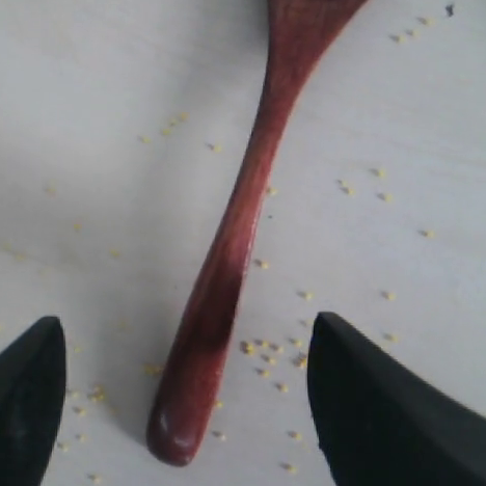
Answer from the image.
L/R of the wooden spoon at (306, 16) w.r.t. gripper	right
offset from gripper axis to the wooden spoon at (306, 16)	33 mm to the right, 74 mm up
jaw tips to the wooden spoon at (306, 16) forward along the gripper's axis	46 mm
